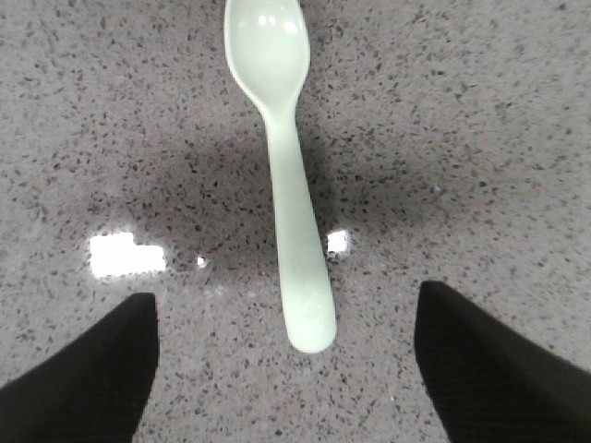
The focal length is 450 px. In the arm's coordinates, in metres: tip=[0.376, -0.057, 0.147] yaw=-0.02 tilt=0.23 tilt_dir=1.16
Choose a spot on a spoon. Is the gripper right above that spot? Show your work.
Spoon: pixel (265, 34)
Spot straight below the gripper: (266, 241)
Error right in the picture ≈ -0.002 m
Error up in the picture ≈ 0.083 m
Picture right, in the arm's axes = (cos(yaw), sin(yaw)) = (cos(-0.02), sin(-0.02)) = (1.000, -0.020)
Picture up, in the arm's axes = (-sin(yaw), cos(yaw)) = (0.020, 1.000)
Move = error right × picture right + error up × picture up = -0.002 × (1.000, -0.020) + 0.083 × (0.020, 1.000) = (0.000, 0.083) m
Target = tip + move = (0.376, -0.057) + (0.000, 0.083) = (0.376, 0.026) m
Length of the move = √(0.000² + 0.083²) = 0.083 m
Lined up (within 0.02 m)? 0.083 ≥ 0.02, so no
